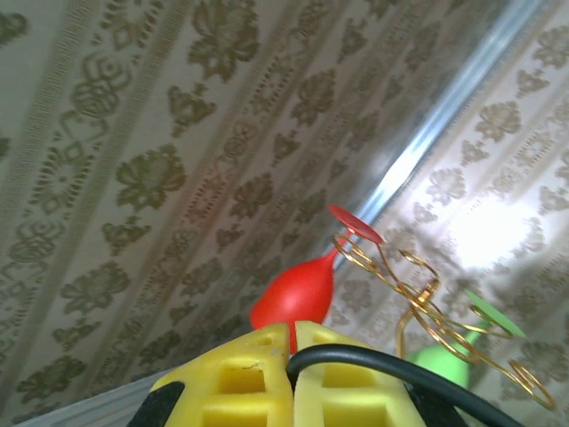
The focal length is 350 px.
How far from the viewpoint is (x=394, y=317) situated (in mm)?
656

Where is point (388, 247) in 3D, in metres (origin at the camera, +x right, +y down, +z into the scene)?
(0.196, 0.065, 0.669)

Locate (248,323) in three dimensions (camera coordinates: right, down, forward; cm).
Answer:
(-7.5, 21.1, 66.8)

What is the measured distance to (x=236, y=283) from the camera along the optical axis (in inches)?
20.97

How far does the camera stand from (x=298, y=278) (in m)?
0.395

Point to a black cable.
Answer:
(382,363)

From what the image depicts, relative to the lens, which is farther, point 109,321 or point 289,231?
point 289,231

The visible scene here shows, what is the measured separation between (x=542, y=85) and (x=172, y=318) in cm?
66.9

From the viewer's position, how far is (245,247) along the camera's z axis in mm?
485

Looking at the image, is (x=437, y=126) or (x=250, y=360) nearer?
(x=250, y=360)

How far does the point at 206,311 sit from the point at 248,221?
176mm

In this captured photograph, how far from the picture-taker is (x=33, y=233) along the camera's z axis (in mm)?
262

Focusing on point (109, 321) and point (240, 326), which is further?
point (240, 326)

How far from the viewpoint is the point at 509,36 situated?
1.810 feet

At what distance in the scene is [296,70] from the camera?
33.8 cm

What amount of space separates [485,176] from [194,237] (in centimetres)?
49.0

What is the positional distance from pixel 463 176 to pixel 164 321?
537mm

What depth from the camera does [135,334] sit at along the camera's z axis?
0.439 meters
